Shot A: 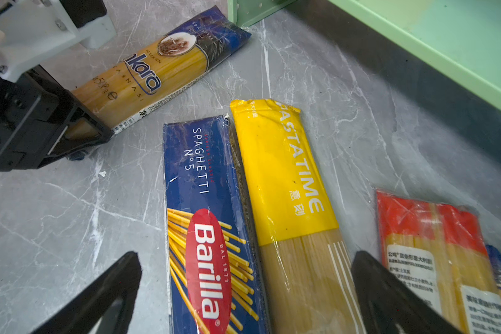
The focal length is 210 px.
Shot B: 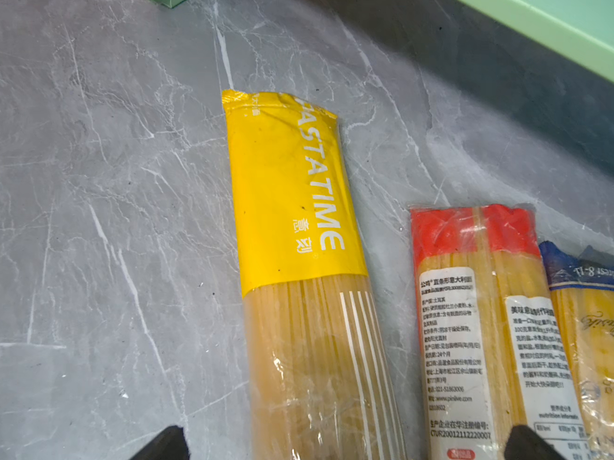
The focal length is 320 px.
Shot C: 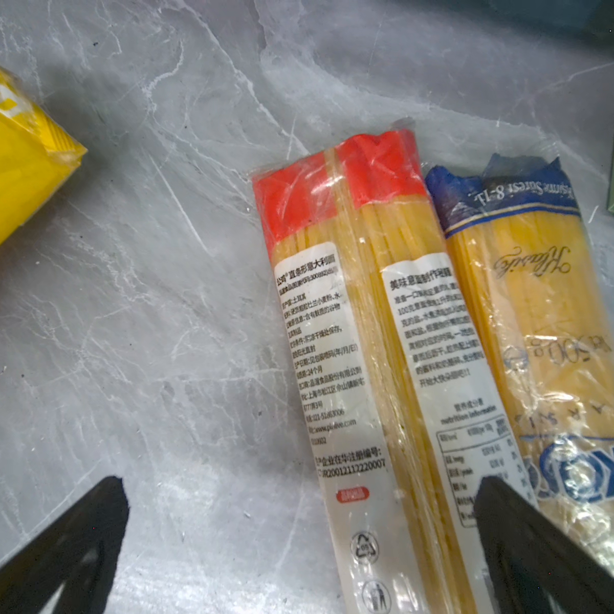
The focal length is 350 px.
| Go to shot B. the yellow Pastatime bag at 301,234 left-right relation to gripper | Left |
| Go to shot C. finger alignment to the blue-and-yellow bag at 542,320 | Right 101 mm, up 15 mm |
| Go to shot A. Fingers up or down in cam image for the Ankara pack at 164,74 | Up |
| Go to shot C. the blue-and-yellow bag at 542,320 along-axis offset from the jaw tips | 61 mm |
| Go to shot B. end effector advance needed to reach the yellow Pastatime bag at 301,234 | 118 mm |
